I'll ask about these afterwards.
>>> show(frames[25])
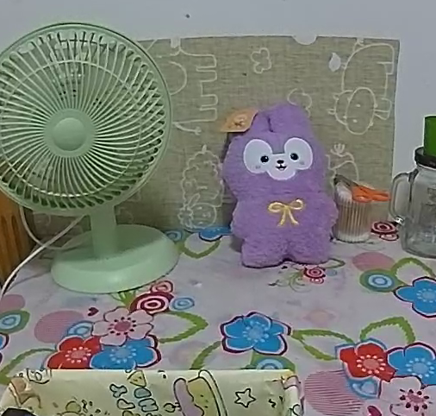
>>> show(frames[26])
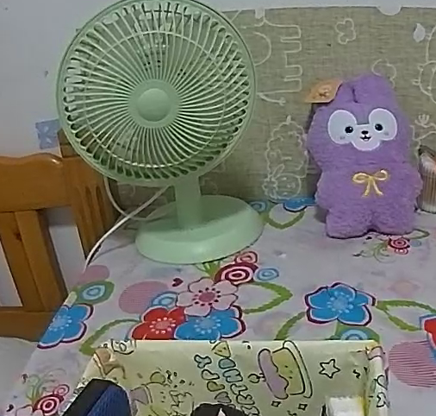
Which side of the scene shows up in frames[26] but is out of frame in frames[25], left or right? Left
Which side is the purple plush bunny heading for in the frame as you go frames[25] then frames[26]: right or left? Right
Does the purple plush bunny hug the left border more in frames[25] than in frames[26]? Yes
